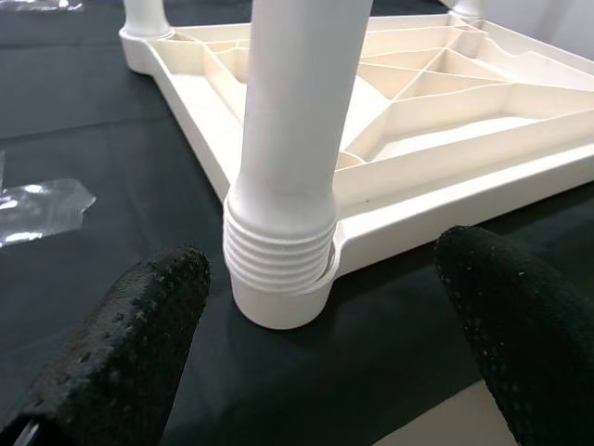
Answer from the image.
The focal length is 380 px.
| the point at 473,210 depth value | 20.9 cm |
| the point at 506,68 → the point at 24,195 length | 54.0 cm |
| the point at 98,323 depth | 6.2 cm |
